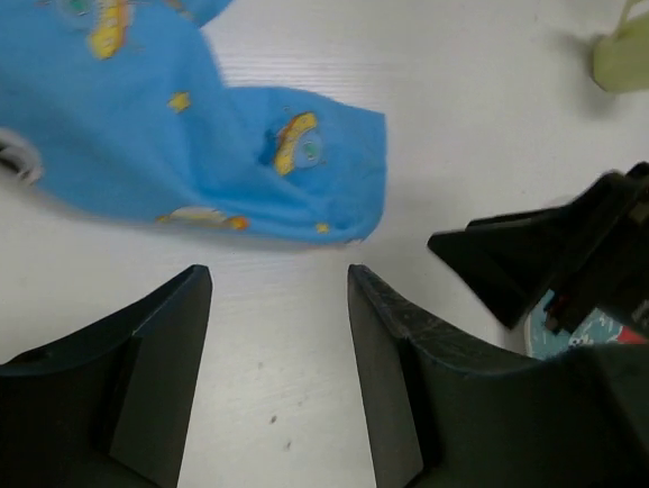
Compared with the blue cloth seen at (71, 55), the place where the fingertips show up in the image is lower.
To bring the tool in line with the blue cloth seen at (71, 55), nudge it left.
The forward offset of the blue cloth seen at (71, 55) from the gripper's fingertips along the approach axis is 135 mm.
